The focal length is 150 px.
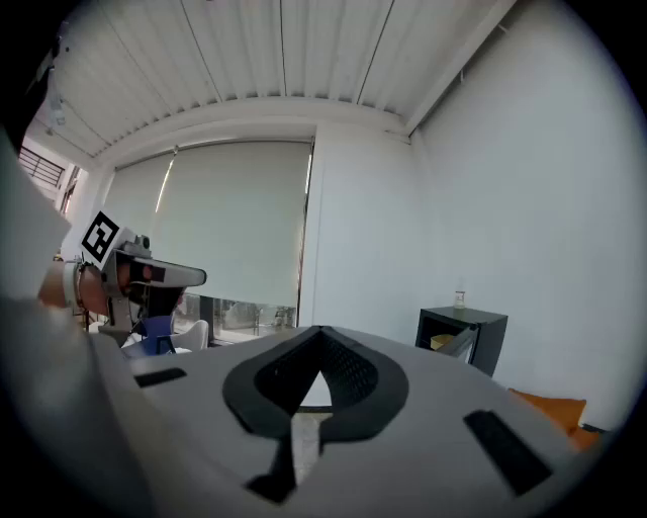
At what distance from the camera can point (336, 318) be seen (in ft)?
3.530

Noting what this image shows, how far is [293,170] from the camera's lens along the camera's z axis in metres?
1.313

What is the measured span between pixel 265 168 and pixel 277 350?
5.191 ft

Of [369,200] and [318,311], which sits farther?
[369,200]

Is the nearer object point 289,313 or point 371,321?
point 371,321

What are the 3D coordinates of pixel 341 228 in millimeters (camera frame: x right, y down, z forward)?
(138, -200, 1161)

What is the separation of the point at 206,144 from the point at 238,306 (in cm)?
180.4

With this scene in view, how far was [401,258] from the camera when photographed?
1.185 m

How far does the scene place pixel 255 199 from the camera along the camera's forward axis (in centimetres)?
124.4

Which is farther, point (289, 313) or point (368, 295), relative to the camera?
point (289, 313)

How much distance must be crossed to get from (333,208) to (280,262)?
597mm

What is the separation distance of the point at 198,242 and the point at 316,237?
1.073m

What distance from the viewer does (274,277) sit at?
118.0 cm

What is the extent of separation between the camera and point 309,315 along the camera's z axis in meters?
1.044

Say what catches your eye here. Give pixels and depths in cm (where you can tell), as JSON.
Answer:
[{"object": "container", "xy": [442, 341], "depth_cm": 65.0}, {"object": "fridge", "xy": [464, 339]}]

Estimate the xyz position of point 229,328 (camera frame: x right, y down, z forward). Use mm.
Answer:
(-896, 714, 1252)

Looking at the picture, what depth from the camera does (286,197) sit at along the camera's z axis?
1.270 metres

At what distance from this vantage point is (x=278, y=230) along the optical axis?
48.35 inches
